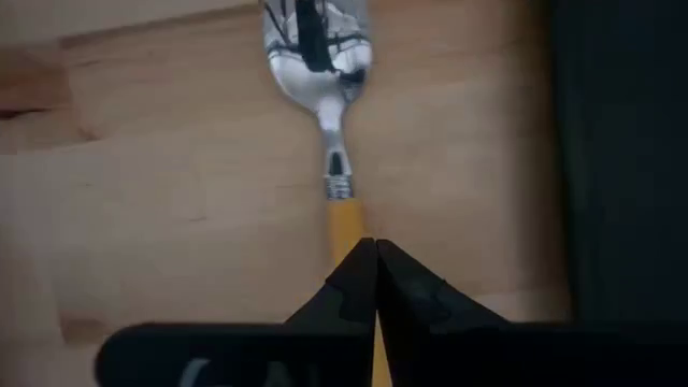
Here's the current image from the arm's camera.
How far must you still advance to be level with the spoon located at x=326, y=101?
It's 5.2 centimeters.
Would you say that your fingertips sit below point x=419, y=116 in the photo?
Yes.
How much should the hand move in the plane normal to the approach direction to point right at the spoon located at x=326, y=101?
It's 1.9 centimeters left and 4.3 centimeters up.
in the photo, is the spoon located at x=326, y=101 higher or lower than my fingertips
In the photo, the spoon located at x=326, y=101 appears higher than the fingertips.
